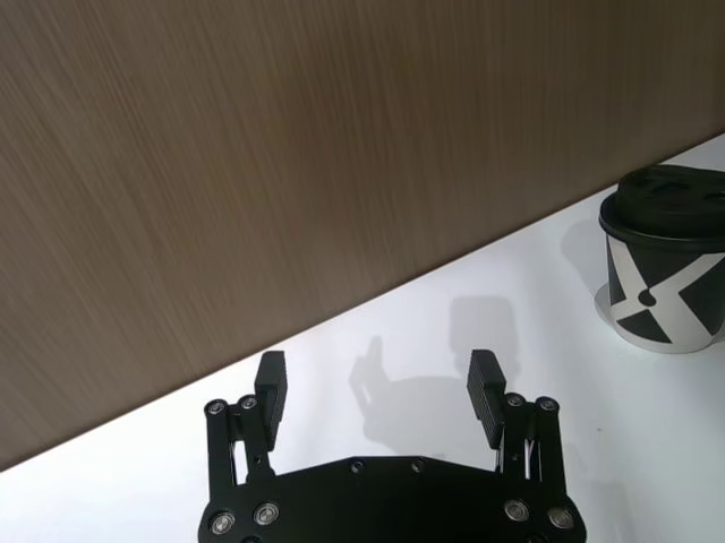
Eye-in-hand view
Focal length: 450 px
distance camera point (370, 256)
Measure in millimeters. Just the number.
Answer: 416
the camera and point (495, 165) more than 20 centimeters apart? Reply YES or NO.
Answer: YES
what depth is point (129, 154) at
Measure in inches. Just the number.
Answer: 11.5
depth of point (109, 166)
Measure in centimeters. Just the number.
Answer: 29.1
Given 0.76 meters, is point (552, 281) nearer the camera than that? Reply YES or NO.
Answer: YES
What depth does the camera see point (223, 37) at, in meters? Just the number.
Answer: 0.294
